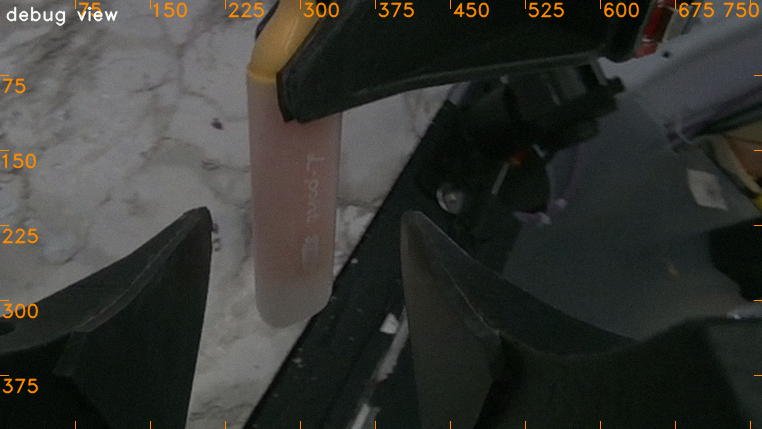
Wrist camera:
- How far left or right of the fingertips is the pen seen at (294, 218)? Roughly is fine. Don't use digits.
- three millimetres to the left
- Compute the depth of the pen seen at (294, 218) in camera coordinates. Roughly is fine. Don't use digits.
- one hundred forty-five millimetres
